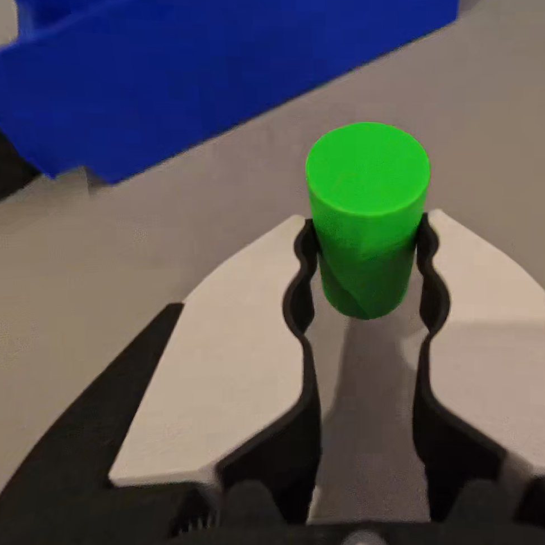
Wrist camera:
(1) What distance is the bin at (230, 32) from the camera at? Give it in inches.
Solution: 9.9
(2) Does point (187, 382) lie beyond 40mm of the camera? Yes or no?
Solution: Yes.
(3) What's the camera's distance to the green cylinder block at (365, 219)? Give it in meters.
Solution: 0.102
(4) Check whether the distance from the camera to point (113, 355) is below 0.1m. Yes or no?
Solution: No.
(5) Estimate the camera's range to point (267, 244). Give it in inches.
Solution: 4.5
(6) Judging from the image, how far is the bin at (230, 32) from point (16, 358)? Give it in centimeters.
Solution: 20.9
